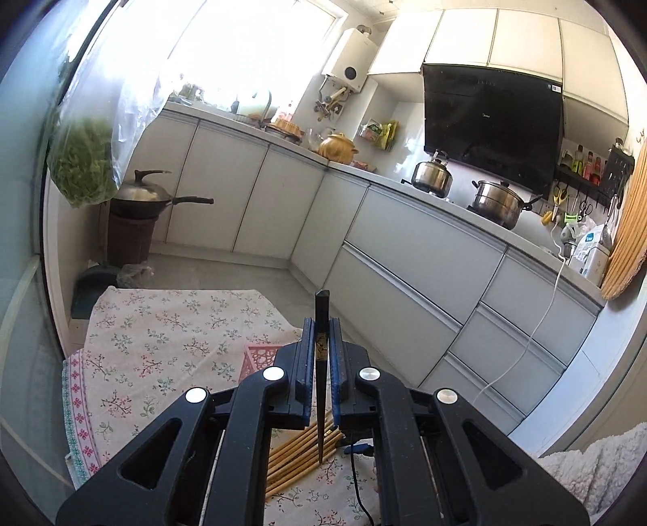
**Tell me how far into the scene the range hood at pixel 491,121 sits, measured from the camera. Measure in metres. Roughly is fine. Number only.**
1.0

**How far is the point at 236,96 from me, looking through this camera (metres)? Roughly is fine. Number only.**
1.4

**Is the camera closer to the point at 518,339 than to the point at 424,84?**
Yes.

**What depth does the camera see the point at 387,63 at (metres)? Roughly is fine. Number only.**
1.3

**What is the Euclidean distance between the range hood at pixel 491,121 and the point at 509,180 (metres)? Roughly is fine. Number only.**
0.3

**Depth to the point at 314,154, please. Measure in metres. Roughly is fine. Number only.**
1.4

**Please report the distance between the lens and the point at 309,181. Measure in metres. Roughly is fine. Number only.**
1.4

